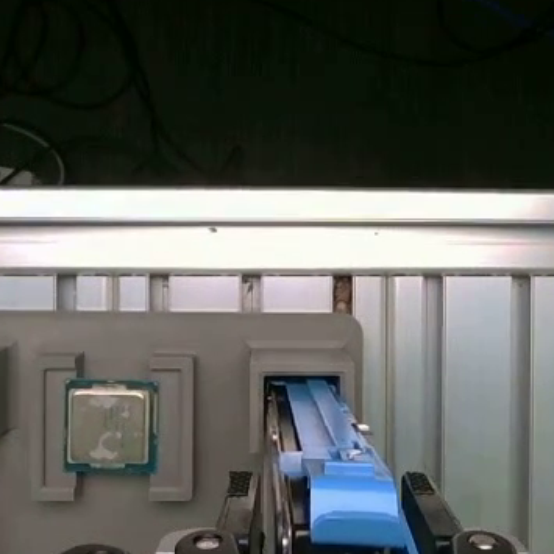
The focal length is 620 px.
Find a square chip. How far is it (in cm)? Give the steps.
Pixel: (110, 425)
Edges: (65, 425), (157, 427)
Size in the image = sqrt((157 - 65)^2 + (427 - 425)^2) = 92 px
Actual size ≈ 3.7 cm
Depth = focal length * actual size / size in the image = 620 * 3.7 / 92 = 24.9 cm
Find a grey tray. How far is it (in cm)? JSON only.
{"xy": [214, 344], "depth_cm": 25.8}
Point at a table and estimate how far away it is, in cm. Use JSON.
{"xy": [548, 390], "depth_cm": 27.5}
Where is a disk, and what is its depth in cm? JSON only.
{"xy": [328, 448], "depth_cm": 14.8}
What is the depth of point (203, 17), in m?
1.100
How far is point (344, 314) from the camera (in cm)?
26.5
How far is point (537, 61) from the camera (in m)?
1.127
